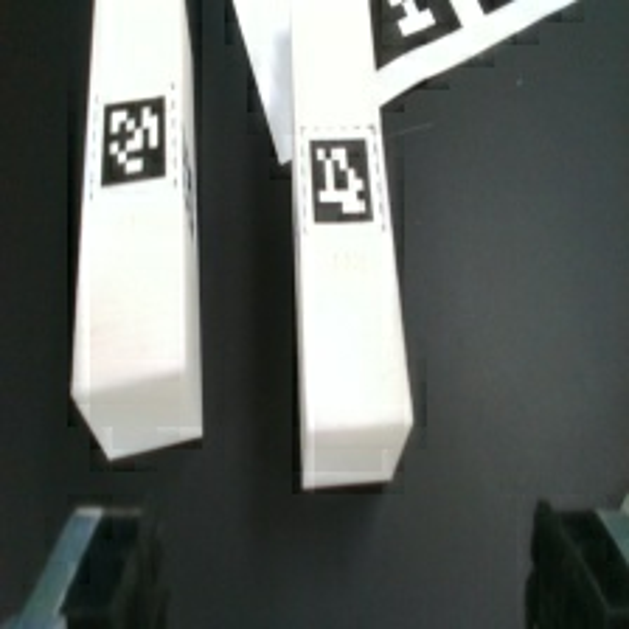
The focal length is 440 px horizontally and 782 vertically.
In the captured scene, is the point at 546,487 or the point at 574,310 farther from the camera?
the point at 574,310

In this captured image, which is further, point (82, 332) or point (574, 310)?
point (574, 310)

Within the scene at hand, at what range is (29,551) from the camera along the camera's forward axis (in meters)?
0.138

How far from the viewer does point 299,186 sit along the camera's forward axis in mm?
146

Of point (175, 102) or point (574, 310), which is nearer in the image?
point (175, 102)

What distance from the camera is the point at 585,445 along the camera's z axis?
15.8 centimetres

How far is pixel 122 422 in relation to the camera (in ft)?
0.439

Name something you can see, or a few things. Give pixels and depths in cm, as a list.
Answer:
- table (35, 254): 16.8 cm

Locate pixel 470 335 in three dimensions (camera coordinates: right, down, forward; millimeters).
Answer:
(57, 6, 168)

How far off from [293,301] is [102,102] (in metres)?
0.076

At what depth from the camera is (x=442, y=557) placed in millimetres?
144

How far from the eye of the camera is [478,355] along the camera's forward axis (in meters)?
0.166

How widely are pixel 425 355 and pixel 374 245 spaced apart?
0.039 metres

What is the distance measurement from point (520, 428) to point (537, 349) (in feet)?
0.068

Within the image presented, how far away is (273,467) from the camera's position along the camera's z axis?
150mm

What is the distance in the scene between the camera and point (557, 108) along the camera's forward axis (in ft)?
0.667

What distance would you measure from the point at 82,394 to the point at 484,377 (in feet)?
0.433

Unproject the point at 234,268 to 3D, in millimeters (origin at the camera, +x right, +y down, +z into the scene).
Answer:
(-33, -9, 171)
